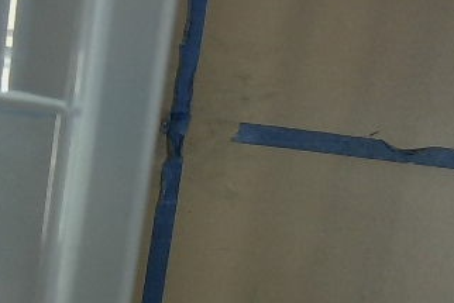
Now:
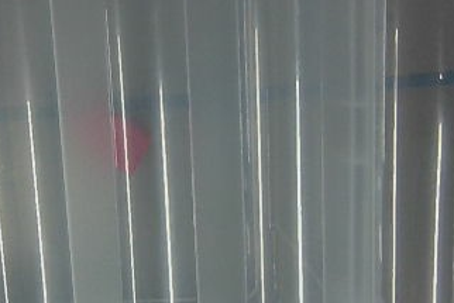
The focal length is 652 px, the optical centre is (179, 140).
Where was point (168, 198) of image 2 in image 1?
out of view
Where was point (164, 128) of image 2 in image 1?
out of view
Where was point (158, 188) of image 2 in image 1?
out of view
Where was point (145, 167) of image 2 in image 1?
out of view
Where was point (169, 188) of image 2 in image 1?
out of view
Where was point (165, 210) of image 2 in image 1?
out of view
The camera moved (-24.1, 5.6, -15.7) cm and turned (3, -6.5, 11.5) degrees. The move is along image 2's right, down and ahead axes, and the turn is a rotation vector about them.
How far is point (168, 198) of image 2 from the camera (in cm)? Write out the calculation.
Match in image 1: out of view, so can't triangulate
Estimated depth ≈ 35.0 cm
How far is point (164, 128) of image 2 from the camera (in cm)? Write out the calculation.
Match in image 1: out of view, so can't triangulate
Estimated depth ≈ 34.3 cm
